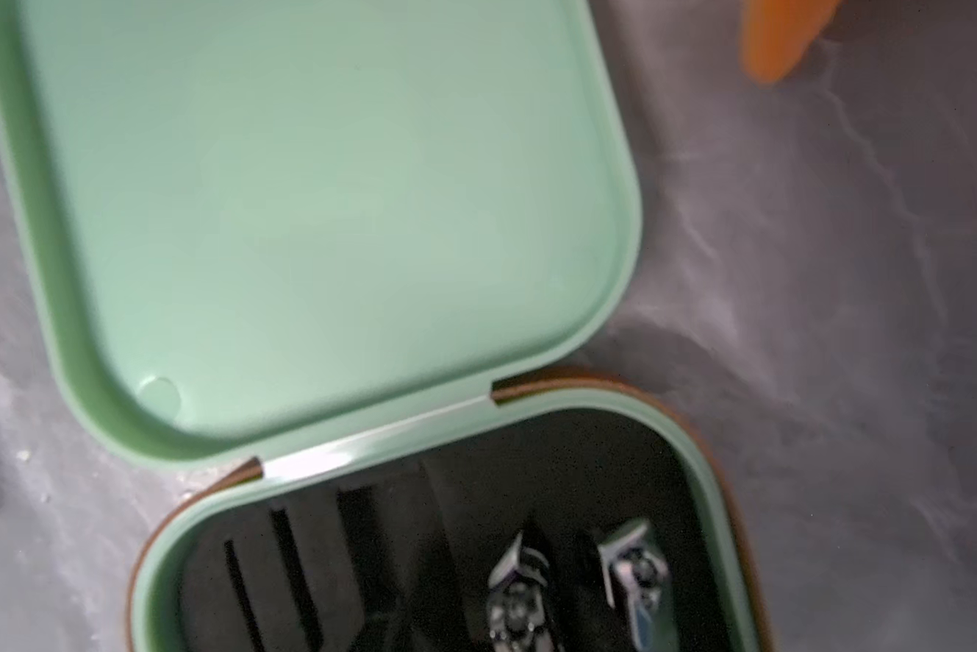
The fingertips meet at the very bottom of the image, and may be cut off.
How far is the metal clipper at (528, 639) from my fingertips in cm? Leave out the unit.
1.2
